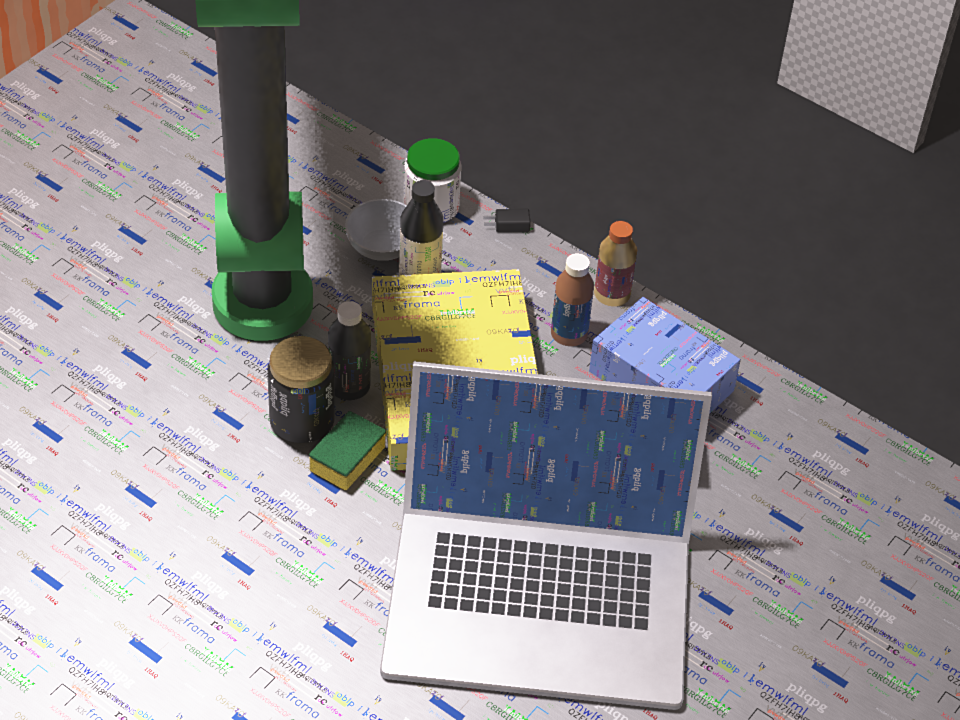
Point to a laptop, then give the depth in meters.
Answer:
(546,536), 2.563 meters

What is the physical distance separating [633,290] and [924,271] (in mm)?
1167

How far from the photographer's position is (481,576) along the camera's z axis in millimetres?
2517

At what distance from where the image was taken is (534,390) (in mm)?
2468

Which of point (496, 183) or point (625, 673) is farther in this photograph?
point (496, 183)

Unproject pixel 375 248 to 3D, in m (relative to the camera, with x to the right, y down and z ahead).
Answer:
(-0.144, -0.154, 2.884)

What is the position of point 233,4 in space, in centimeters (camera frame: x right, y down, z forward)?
(-26.7, -38.5, 225.9)

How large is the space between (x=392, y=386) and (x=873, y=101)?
1.728m

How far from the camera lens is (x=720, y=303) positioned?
148.63 inches

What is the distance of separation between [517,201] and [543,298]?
3.614 feet

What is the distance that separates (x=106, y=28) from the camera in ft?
10.397

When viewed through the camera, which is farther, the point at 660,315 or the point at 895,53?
the point at 895,53

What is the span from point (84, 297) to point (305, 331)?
0.303 metres

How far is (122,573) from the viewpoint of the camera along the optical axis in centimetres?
251.1

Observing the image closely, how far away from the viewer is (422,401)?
248.8 centimetres

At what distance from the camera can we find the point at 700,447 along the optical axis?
249.3cm

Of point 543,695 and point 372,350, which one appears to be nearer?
point 543,695

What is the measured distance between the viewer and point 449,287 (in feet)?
9.098

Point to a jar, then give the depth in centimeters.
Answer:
(301, 389), 257.6 centimeters
